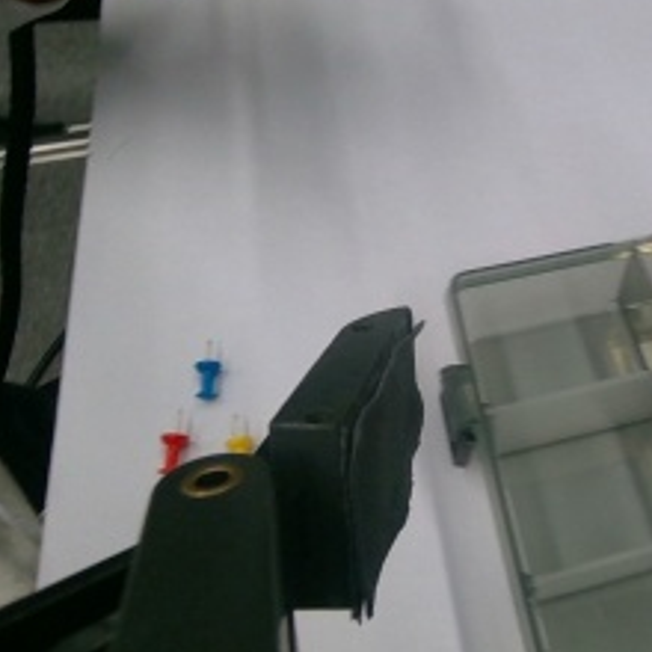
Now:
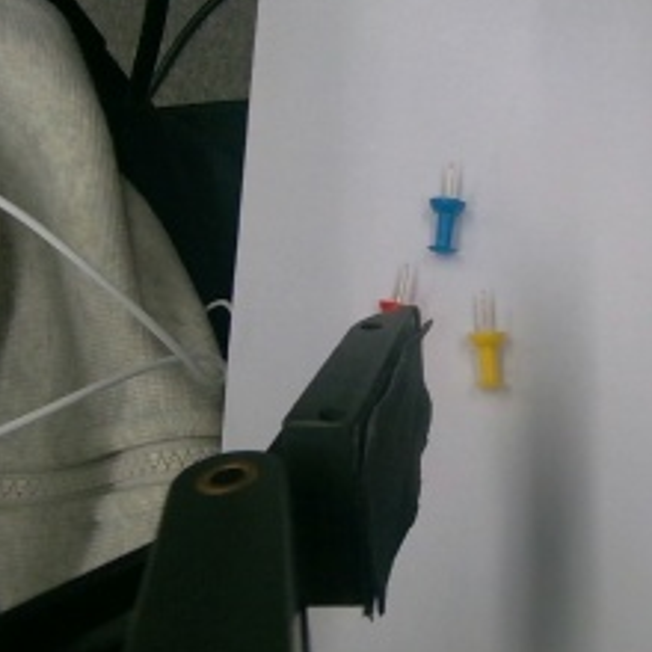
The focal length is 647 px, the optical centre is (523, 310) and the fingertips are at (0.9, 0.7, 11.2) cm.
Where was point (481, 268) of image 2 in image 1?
[236, 402]
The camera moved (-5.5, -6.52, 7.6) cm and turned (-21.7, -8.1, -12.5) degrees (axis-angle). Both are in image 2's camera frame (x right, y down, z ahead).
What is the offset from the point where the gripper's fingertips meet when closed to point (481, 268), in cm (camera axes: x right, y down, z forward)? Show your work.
In image 1: (236, 402)
Lens distortion: small
Corrected for the turn = (236, 402) rotated by (21.7, 8.1, 12.5) degrees = (346, 102)
Disparity in y = 102 - 268 = -166 px
Pixels from centre = 102 - 310 = -208 px
Depth = (focal length · move down - pixels from centre · move ahead) / disparity = (647 · (-6.52) - (-208) · 7.6) / (-166) = (-4218.44 - (-1580.8)) / (-166) = -2637.64 / (-166) = 15.9 cm
Right of the camera = (x - centre x) · depth / focal length = (481 - 523) · 15.9 / 647 = -1.0 cm
Down from the camera = (y - centre y) · depth / focal length = (268 - 310) · 15.9 / 647 = -1.0 cm
Offset = (right, down, depth) - fingertips = (-1.0, -1.0, 15.9) - (0.9, 0.7, 11.2) = (-1.9, -1.7, 4.7) cm
Between the fingers? no
